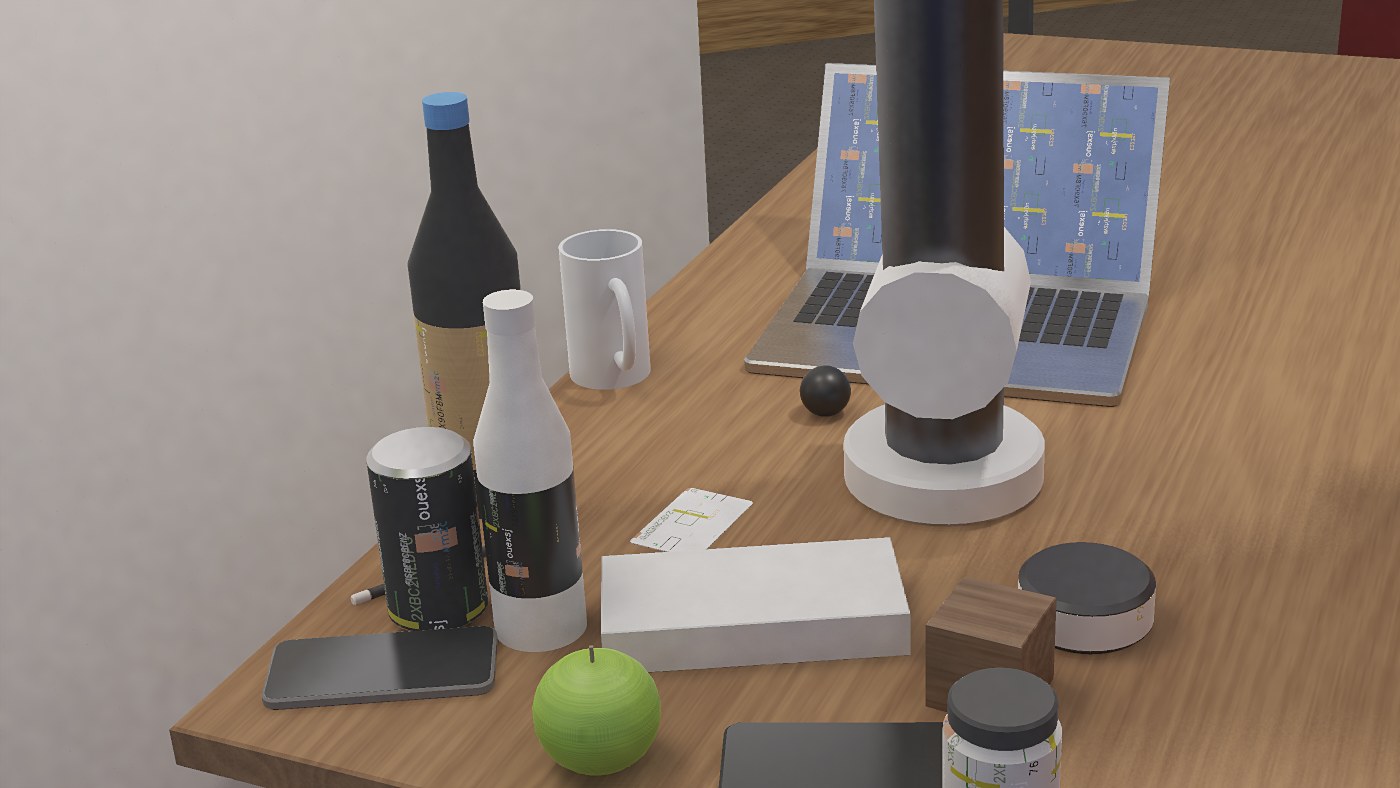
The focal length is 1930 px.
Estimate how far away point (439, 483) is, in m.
1.20
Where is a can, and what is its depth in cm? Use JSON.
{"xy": [1093, 595], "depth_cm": 118.8}
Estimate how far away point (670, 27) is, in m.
2.54
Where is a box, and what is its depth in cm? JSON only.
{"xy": [755, 605], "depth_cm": 120.3}
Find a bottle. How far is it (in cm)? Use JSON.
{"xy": [527, 489], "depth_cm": 117.4}
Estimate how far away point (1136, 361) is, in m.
1.56
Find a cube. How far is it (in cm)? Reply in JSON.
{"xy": [988, 635], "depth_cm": 111.1}
